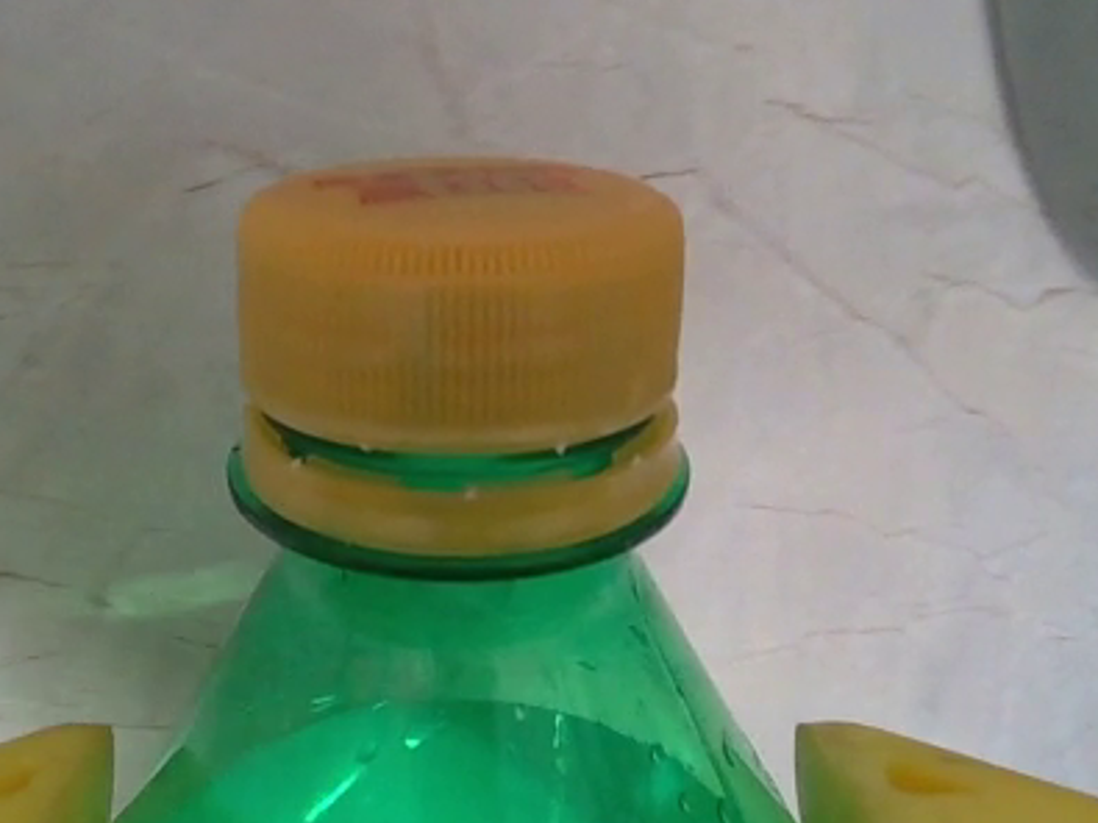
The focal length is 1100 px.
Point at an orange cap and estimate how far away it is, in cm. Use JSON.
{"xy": [440, 301], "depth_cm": 7.1}
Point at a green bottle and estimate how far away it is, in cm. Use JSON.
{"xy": [465, 802], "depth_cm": 7.3}
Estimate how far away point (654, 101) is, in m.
0.139
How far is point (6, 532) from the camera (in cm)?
11.1
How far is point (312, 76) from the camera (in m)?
0.115
